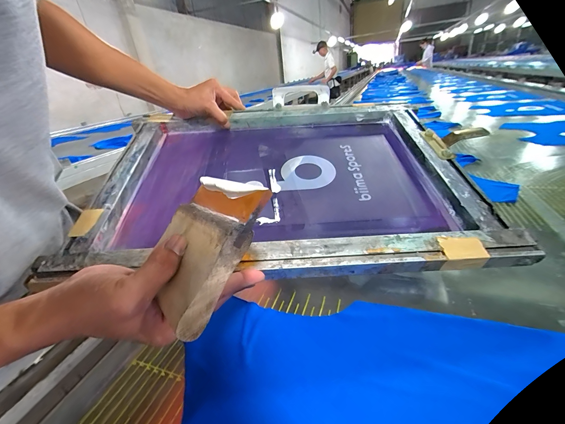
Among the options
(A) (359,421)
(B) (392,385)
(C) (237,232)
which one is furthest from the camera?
(B) (392,385)

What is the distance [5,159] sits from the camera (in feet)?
0.713

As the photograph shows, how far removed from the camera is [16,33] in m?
0.198

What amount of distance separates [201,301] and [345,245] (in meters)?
0.183

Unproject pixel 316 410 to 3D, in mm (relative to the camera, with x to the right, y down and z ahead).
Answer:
(30, 171, 228)

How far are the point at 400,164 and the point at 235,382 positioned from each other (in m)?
0.401

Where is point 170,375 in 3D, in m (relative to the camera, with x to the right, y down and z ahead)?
(-0.114, 0.168, 0.271)

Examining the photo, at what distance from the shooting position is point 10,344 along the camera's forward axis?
185 millimetres

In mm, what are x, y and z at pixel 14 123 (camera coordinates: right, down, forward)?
(-218, -71, 215)

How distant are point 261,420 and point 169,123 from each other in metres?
0.519

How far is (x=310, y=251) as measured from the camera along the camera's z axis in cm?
30.8

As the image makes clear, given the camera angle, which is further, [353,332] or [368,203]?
[368,203]

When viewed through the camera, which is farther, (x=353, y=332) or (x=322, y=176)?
(x=322, y=176)

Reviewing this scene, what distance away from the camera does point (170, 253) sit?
0.215 metres

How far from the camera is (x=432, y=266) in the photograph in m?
0.300

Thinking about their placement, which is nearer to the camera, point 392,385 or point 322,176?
point 392,385

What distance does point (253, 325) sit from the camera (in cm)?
31.3

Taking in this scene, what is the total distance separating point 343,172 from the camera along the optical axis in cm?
44.9

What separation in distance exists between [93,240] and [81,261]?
3.3cm

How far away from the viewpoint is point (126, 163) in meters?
0.436

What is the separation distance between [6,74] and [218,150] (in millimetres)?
316

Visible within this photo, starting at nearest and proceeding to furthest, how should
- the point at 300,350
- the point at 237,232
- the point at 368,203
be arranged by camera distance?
the point at 237,232
the point at 300,350
the point at 368,203

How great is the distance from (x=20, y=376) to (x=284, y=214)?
345 mm
